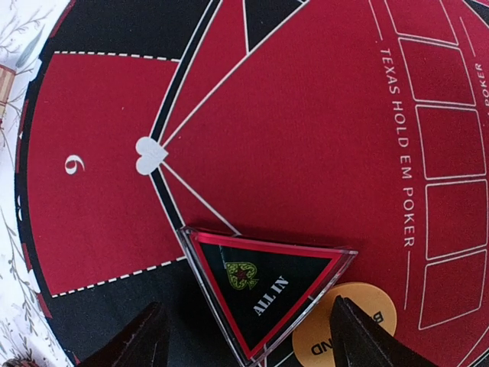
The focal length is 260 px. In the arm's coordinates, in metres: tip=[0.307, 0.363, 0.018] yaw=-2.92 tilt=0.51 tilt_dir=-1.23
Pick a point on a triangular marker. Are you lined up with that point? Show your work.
Triangular marker: at (260, 286)
Where the gripper would land: (250, 310)
Offset right in the picture ~ 0.004 m
Offset up in the picture ~ 0.010 m
Picture right, in the arm's axes = (cos(yaw), sin(yaw)) = (cos(-2.92), sin(-2.92)) = (-0.976, -0.220)
Picture up, in the arm's axes = (-sin(yaw), cos(yaw)) = (0.220, -0.976)
Move = offset right * picture right + offset up * picture up = 0.004 * (-0.976, -0.220) + 0.010 * (0.220, -0.976) = (-0.002, -0.011) m
Goal = tip + move = (0.307, 0.363) + (-0.002, -0.011) = (0.305, 0.352) m
Length of the move = sqrt((-0.002)**2 + (-0.011)**2) = 0.011 m
Lined up (within 0.02 m)? 0.011 < 0.02, so yes
